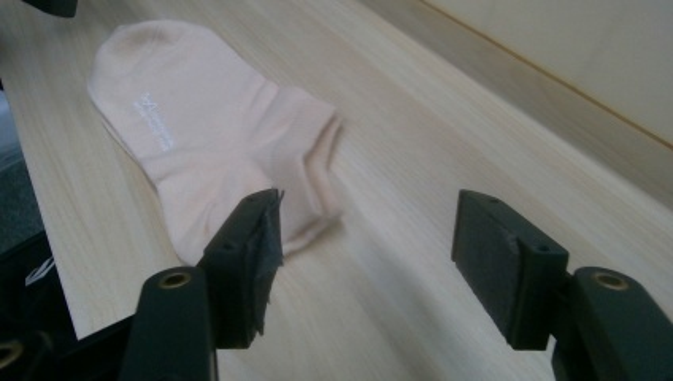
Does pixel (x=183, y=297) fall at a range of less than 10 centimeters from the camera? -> Yes
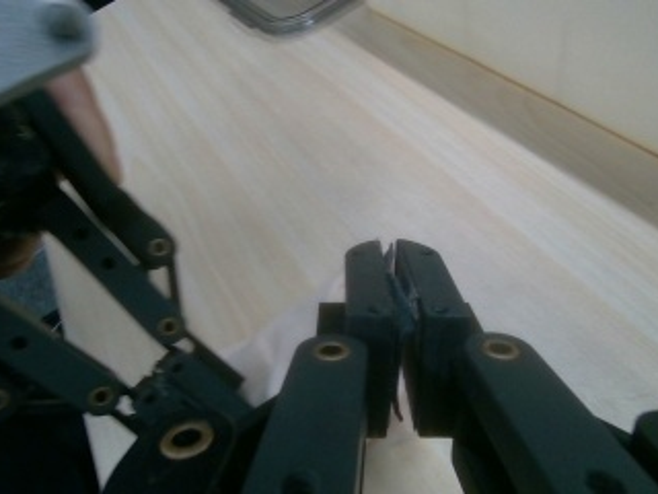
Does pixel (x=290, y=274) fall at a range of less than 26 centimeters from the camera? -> Yes
